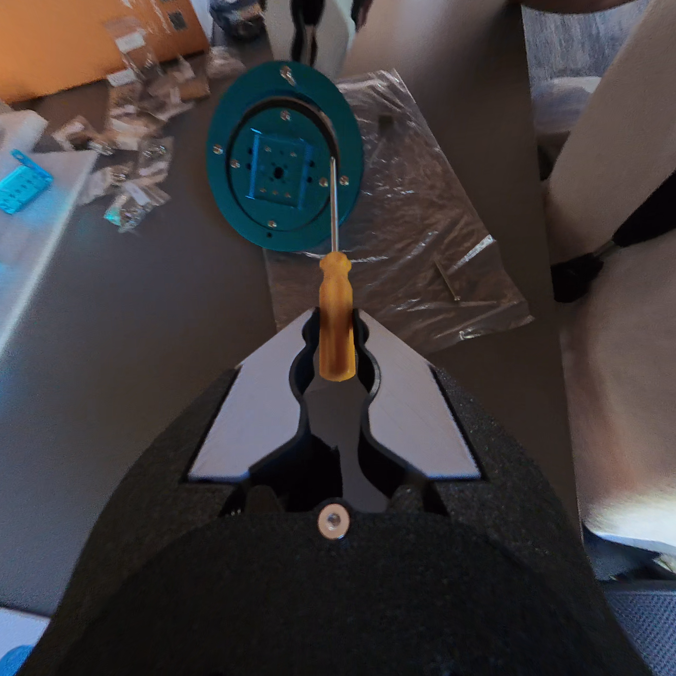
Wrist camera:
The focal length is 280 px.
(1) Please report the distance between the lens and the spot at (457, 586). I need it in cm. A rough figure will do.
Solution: approximately 4 cm
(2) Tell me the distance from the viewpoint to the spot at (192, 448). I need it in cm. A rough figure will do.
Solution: approximately 7 cm
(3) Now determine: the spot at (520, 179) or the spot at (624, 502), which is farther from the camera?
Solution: the spot at (520, 179)
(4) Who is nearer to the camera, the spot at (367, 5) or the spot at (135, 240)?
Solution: the spot at (367, 5)
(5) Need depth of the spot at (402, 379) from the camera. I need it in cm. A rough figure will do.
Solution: approximately 9 cm
